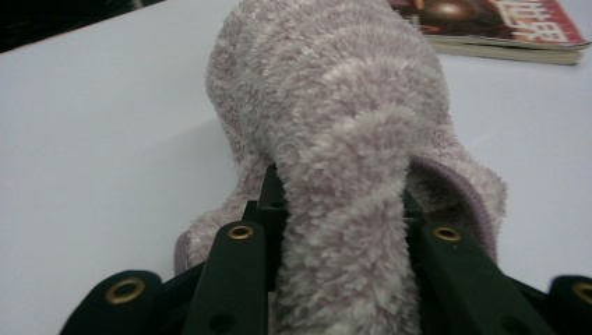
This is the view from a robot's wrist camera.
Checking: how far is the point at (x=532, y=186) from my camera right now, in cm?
19.0 cm.
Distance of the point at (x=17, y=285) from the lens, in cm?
16.2 cm.
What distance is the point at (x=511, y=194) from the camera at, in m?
0.187 m.
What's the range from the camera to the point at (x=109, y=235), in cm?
17.8 cm.
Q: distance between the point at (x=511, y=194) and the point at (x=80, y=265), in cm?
25.8 cm.
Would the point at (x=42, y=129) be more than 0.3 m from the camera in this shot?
No.
